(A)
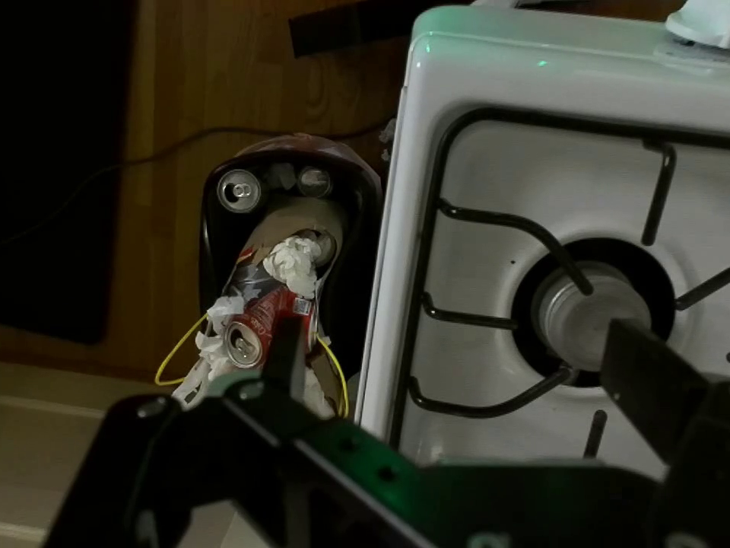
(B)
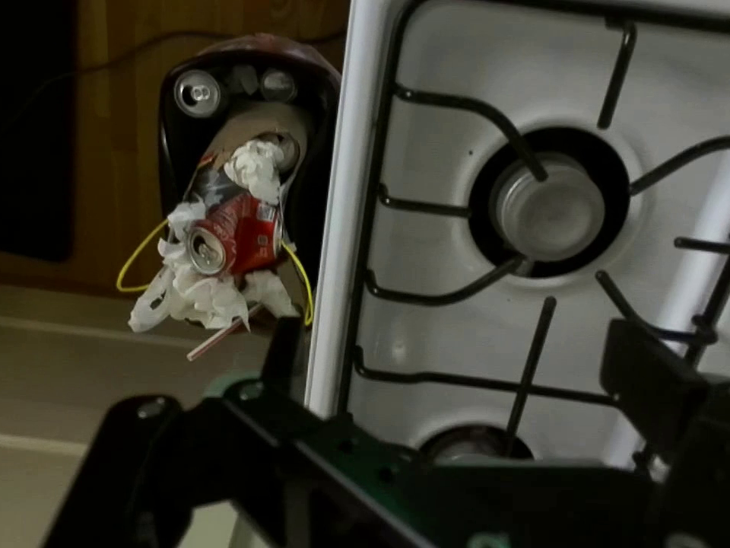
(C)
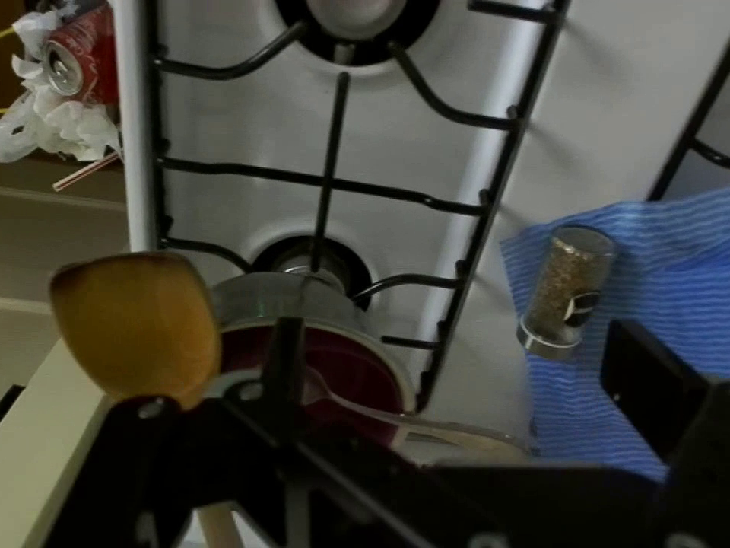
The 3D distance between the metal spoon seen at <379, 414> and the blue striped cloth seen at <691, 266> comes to 23.0 centimeters.
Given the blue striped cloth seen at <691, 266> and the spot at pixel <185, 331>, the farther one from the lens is the blue striped cloth seen at <691, 266>.
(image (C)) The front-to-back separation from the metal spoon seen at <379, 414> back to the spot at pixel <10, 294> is 63.8 centimeters.
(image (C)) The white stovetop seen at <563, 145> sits 36.3 centimeters from the camera.
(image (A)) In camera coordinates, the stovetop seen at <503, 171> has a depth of 33.4 centimeters.
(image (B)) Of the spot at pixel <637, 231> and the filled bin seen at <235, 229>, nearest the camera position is the spot at pixel <637, 231>.
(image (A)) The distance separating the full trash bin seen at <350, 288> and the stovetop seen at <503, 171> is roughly 34.4 centimeters.
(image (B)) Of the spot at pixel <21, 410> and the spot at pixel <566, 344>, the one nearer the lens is the spot at pixel <566, 344>.
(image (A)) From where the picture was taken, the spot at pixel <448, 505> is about 7.5 centimeters away.
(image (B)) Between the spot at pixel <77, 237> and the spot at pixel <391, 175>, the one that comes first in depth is the spot at pixel <391, 175>.
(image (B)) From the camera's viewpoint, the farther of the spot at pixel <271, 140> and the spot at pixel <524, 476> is the spot at pixel <271, 140>.
